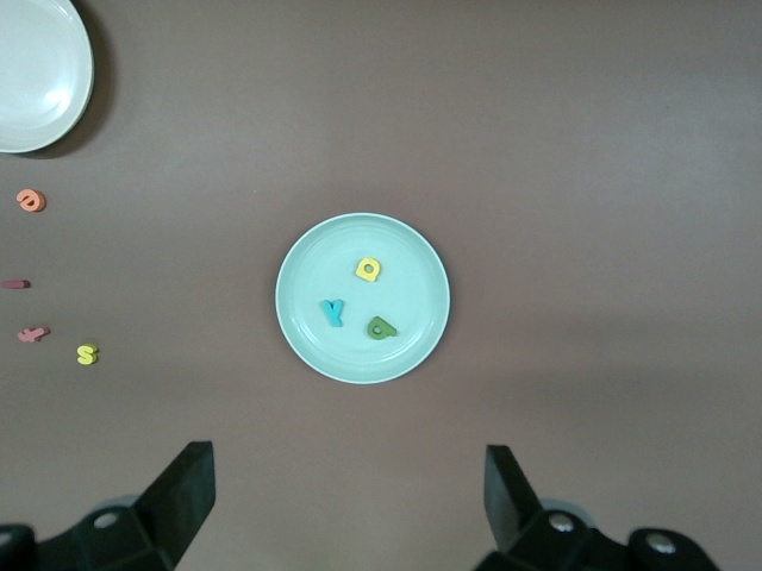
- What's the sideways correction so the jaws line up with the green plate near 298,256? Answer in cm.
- Left: 8.4 cm
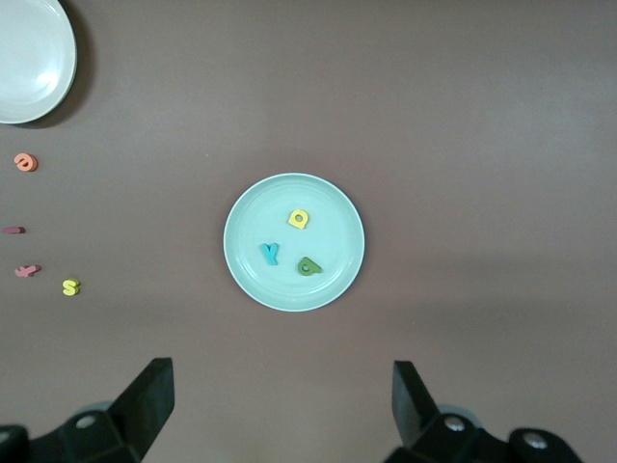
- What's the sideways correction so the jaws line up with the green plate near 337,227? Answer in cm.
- Right: 5.3 cm
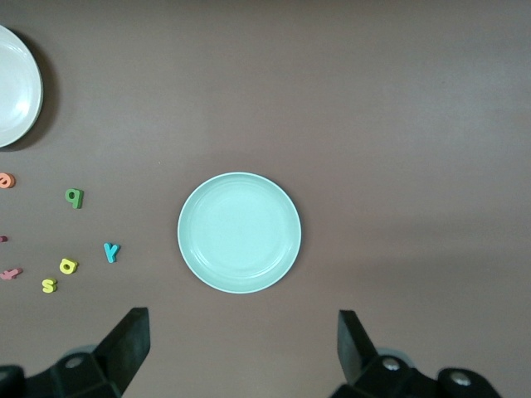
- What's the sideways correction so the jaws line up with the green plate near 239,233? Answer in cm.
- Left: 3.3 cm
